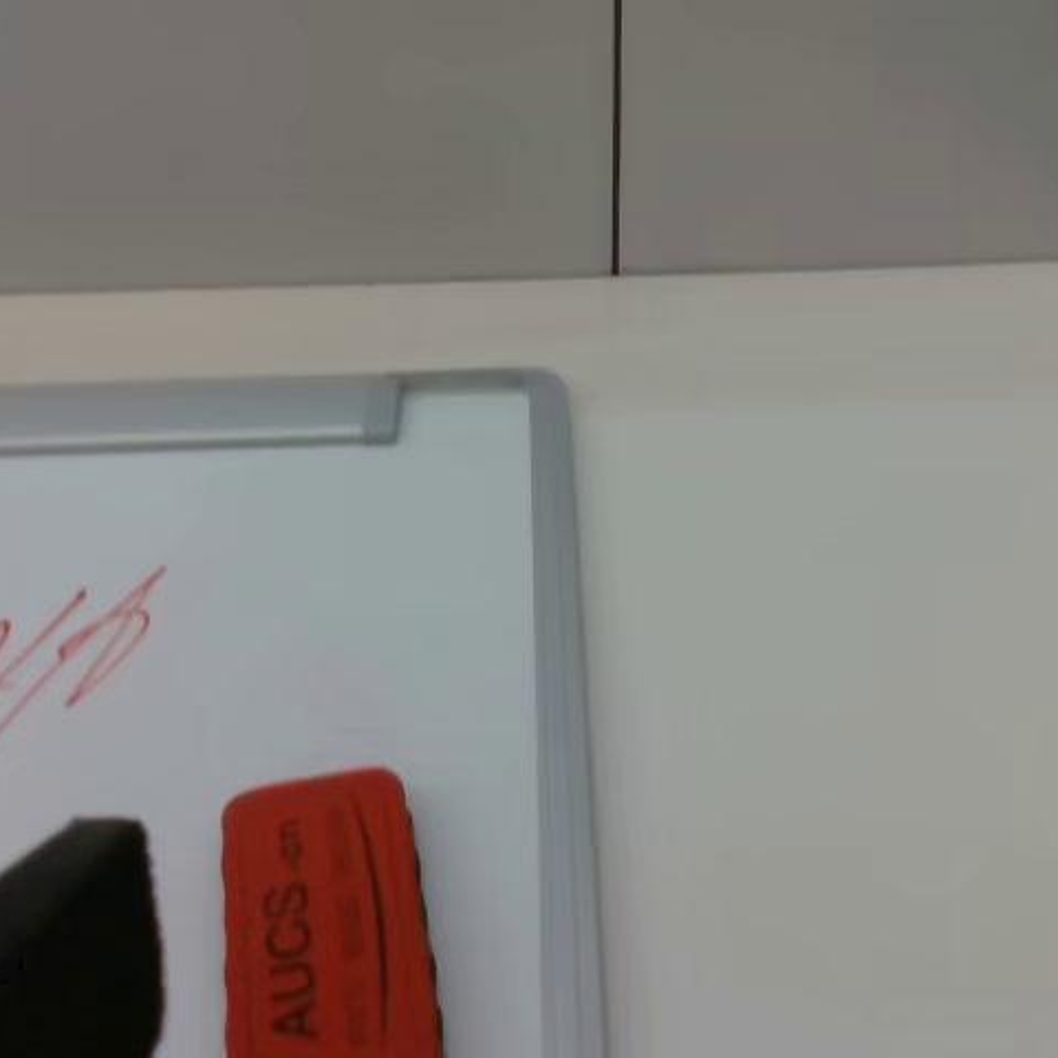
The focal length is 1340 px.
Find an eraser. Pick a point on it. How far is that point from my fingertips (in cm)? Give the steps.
Where the fingertips would meet: at (623, 865), depth ≈ 12.0 cm
Eraser: at (329, 975), depth ≈ 36.5 cm
Ahead = object depth - fingertip depth = 36.5 - 12.0 = 24.5 cm
Right of the fingertips ≈ -7.4 cm
Down from the fingertips ≈ 9.0 cm
Distance = √(ahead² + right² + down²) = √(24.5² + (-7.4)² + 9.0²) = 27.1 cm
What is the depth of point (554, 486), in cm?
54.0
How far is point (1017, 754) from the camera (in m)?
0.453
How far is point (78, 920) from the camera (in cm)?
10.4
